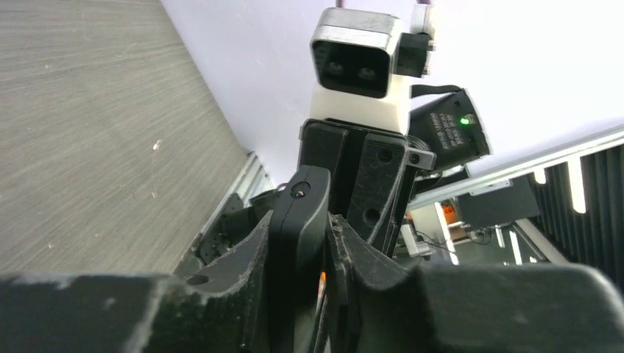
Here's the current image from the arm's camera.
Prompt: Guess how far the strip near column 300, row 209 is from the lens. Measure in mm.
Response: 97 millimeters

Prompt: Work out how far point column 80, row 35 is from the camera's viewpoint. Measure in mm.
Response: 428 millimeters

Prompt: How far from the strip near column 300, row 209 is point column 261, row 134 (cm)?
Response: 74.6 centimeters

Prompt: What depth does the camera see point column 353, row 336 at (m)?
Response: 0.068 meters

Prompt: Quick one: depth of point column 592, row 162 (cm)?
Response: 210.4 centimeters

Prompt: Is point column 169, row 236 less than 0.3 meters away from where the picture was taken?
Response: No

